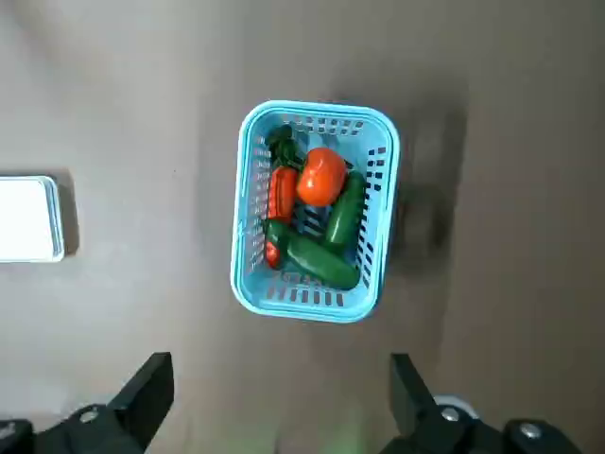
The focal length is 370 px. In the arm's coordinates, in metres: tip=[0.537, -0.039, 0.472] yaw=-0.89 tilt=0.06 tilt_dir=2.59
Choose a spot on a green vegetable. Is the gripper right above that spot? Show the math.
Green vegetable: at (343, 222)
Spot straight below the gripper: (314, 223)
Gap right in the image: about 0.048 m
Gap up in the image: about 0.006 m
Image right, in the arm's axes = (cos(yaw), sin(yaw)) = (cos(-0.89), sin(-0.89)) = (0.629, -0.777)
Image up, in the arm's axes = (-sin(yaw), cos(yaw)) = (0.777, 0.629)
Move = gap right * image right + gap up * image up = 0.048 * (0.629, -0.777) + 0.006 * (0.777, 0.629) = (0.035, -0.034) m
New position = tip + move = (0.537, -0.039) + (0.035, -0.034) = (0.572, -0.073) m
Length of the move = sqrt(0.035^2 + (-0.034)^2) = 0.049 m
Lined up (within 0.02 m)? 0.049 >= 0.02, so no
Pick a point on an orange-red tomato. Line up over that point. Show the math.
Orange-red tomato: at (322, 179)
Spot straight below the gripper: (314, 223)
Gap right in the image: about 0.015 m
Gap up in the image: about 0.074 m
Image right, in the arm's axes = (cos(yaw), sin(yaw)) = (cos(-0.89), sin(-0.89)) = (0.629, -0.777)
Image up, in the arm's axes = (-sin(yaw), cos(yaw)) = (0.777, 0.629)
Move = gap right * image right + gap up * image up = 0.015 * (0.629, -0.777) + 0.074 * (0.777, 0.629) = (0.067, 0.035) m
New position = tip + move = (0.537, -0.039) + (0.067, 0.035) = (0.604, -0.004) m
Length of the move = sqrt(0.067^2 + 0.035^2) = 0.076 m
Lined up to begin with (within 0.02 m)? 0.076 >= 0.02, so no
